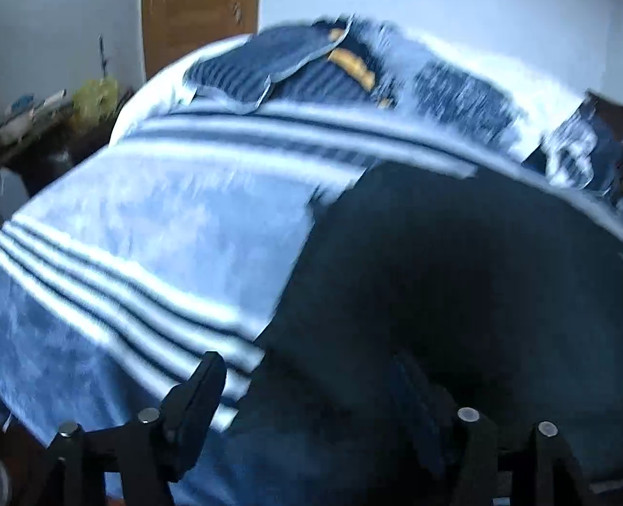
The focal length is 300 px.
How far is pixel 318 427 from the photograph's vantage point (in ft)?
0.456

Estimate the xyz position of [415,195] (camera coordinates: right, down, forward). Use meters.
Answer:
(0.087, -0.049, 0.236)

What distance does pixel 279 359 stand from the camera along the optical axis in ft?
0.531

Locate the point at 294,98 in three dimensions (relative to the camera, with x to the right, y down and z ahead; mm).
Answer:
(-49, -466, 804)

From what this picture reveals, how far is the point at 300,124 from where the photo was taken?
0.628m

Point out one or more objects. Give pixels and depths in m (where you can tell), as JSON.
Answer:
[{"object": "large dark garment", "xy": [474, 295]}, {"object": "wooden door", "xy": [202, 2]}, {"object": "folded quilt", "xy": [305, 64], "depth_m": 0.764}]

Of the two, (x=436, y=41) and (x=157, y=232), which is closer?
(x=157, y=232)

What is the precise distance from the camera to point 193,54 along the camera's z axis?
797mm

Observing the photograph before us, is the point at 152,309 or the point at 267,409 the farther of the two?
the point at 152,309

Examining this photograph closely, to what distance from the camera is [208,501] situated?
0.434 feet

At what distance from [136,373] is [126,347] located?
2.9cm

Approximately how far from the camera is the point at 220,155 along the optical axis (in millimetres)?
481

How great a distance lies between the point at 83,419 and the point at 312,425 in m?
0.178

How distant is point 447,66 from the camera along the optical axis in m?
0.709

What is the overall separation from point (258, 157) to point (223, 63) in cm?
52.1

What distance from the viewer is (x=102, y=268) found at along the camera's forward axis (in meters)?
0.265

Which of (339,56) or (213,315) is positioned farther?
(339,56)

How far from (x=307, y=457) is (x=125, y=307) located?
210 millimetres
